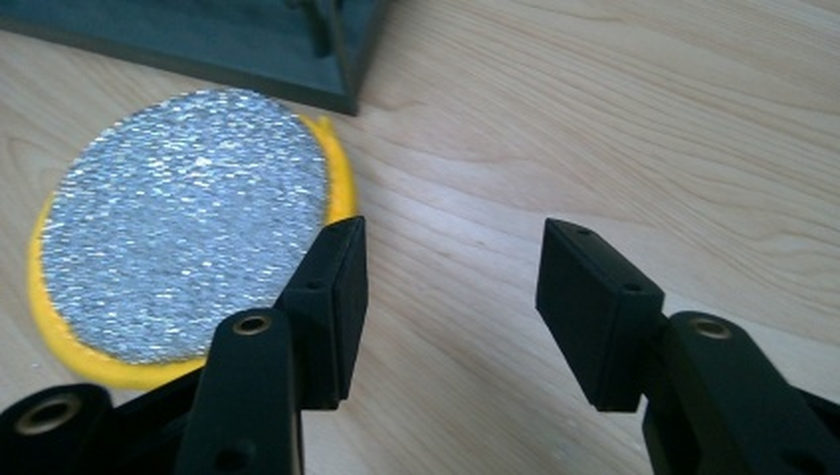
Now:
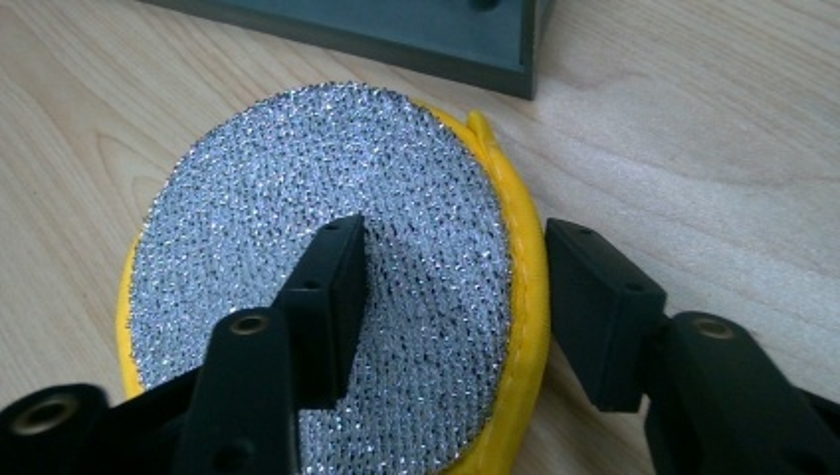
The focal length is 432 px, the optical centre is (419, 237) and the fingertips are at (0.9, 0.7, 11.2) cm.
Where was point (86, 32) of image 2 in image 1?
[9, 63]
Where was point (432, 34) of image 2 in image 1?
[289, 72]
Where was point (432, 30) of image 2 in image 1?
[284, 68]
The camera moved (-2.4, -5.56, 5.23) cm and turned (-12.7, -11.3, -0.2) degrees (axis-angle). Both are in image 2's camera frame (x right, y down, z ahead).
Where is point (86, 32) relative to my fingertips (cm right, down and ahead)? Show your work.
Match in image 1: (9, 63)
Lens distortion: small
Without the rotation = (9, 63) rotated by (12.7, 11.3, 0.2) degrees = (114, -24)
Shift in y = -24 - 32 = -56 px
Pixels from centre = -24 - 237 = -261 px
Depth = (focal length * move down - pixels from centre * move ahead) / shift = (432 * (-5.56) - (-261) * 5.23) / (-56) = (-2401.92 - (-1365.03)) / (-56) = -1036.89 / (-56) = 18.5 cm
Right of the camera = (x - centre x) * depth / focal length = (86 - 419) * 18.5 / 432 = -14.3 cm
Down from the camera = (y - centre y) * depth / focal length = (32 - 237) * 18.5 / 432 = -8.8 cm
Offset = (right, down, depth) - fingertips = (-14.3, -8.8, 18.5) - (0.9, 0.7, 11.2) = (-15.2, -9.5, 7.3) cm
Between the fingers? no
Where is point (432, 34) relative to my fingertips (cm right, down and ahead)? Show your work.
Match in image 1: (289, 72)
Lens distortion: small
Without the rotation = (289, 72) rotated by (12.7, 11.3, 0.2) degrees = (369, -41)
Shift in y = -41 - 34 = -75 px
Pixels from centre = -41 - 237 = -278 px
Depth = (focal length * move down - pixels from centre * move ahead) / shift = (432 * (-5.56) - (-278) * 5.23) / (-75) = (-2401.92 - (-1453.94)) / (-75) = -947.98 / (-75) = 12.6 cm
Right of the camera = (x - centre x) * depth / focal length = (432 - 419) * 12.6 / 432 = 0.4 cm
Down from the camera = (y - centre y) * depth / focal length = (34 - 237) * 12.6 / 432 = -5.9 cm
Offset = (right, down, depth) - fingertips = (0.4, -5.9, 12.6) - (0.9, 0.7, 11.2) = (-0.5, -6.6, 1.4) cm
Between the fingers? no
